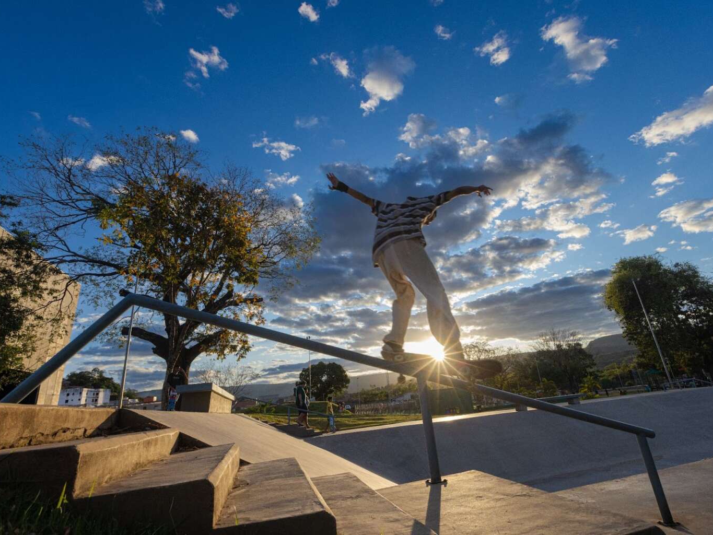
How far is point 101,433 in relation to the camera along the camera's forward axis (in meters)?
2.58

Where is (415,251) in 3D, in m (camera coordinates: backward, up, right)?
(-2.83, 0.12, 0.46)

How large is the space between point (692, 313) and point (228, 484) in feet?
163

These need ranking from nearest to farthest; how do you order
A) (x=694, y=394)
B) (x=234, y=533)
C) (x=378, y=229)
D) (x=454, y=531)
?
1. (x=234, y=533)
2. (x=454, y=531)
3. (x=378, y=229)
4. (x=694, y=394)

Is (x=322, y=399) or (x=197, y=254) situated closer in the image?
(x=197, y=254)

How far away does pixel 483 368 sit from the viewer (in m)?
2.62

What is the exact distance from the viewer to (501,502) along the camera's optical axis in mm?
1742

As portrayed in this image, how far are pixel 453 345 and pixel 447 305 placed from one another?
29cm

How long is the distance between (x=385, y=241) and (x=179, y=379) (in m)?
13.7

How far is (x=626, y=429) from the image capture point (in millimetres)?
1980

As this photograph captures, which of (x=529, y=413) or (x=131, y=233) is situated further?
(x=131, y=233)

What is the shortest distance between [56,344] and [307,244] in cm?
1390

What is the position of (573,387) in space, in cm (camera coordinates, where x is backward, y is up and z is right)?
(-4589, -1533, 2781)

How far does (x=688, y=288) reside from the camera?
36.9 meters

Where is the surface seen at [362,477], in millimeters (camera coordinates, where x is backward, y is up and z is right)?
(-4480, -2563, 76)

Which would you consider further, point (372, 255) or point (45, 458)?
point (372, 255)

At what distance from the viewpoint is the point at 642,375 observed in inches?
1672

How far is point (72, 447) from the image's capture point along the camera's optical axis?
130 cm

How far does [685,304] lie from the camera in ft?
121

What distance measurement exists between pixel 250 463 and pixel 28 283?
49.2 feet

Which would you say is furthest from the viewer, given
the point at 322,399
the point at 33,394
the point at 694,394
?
the point at 322,399

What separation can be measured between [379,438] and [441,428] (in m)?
1.25

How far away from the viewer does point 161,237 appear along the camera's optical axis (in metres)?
13.4
